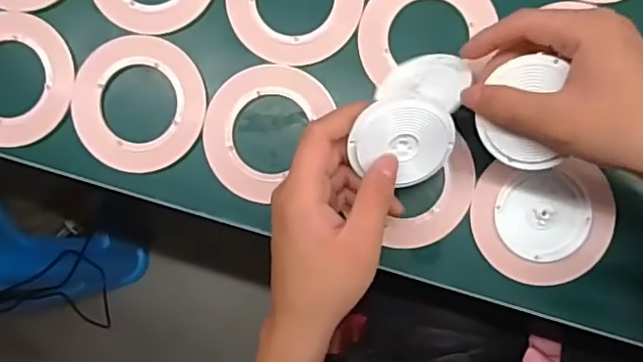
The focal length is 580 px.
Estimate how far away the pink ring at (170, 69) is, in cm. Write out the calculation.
Endpoints: (136, 35), (136, 173)
Physical span ≈ 10.5 cm
Span in pixels = 173 - 35 = 138 px
Distance = focal length * physical span / span in pixels = 580 * 10.5 / 138 = 44.1 cm
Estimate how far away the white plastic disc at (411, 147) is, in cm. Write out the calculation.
Endpoints: (347, 143), (454, 143)
Physical span ≈ 6.8 cm
Span in pixels = 454 - 347 = 107 px
Distance = focal length * physical span / span in pixels = 580 * 6.8 / 107 = 36.9 cm
